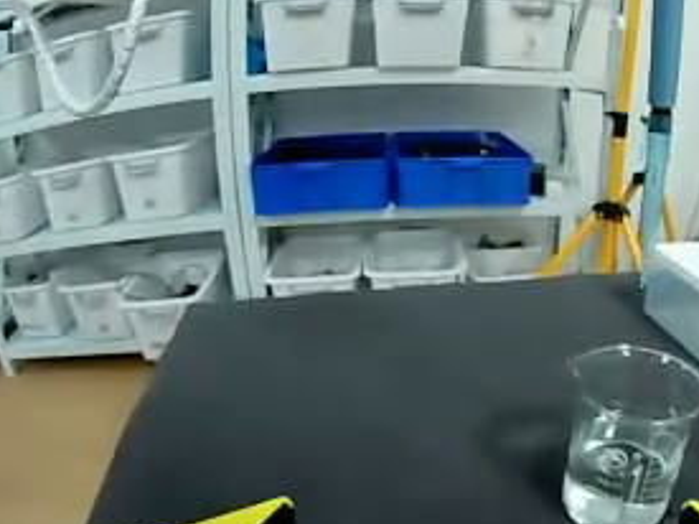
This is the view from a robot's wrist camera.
Give me the range from the camera to the surface at (x=519, y=133).
Answer:
2.07 meters
Range to the surface at (x=242, y=24)?
Answer:
1.48 meters
Quick one: the surface at (x=364, y=517) or the surface at (x=179, y=311), which is farther out from the camera?
Answer:
the surface at (x=179, y=311)
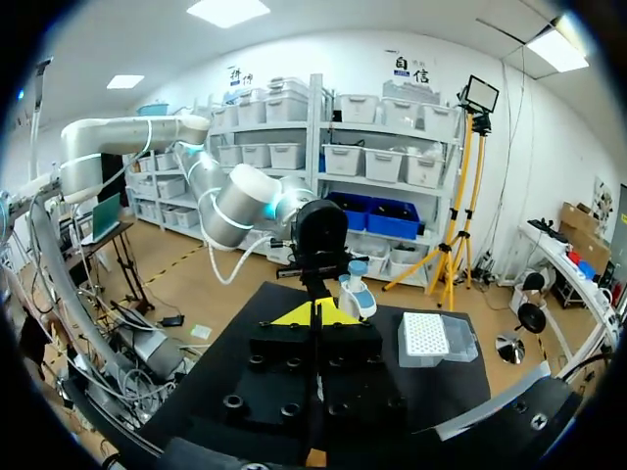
Give me the range from the camera to the white tip box at (x=426, y=334).
Answer:
0.38 meters
Range to the surface at (x=168, y=247)?
Answer:
2.25 meters
Quick one: the surface at (x=151, y=214) or the surface at (x=368, y=110), which is farther out from the camera?
Answer:
the surface at (x=151, y=214)
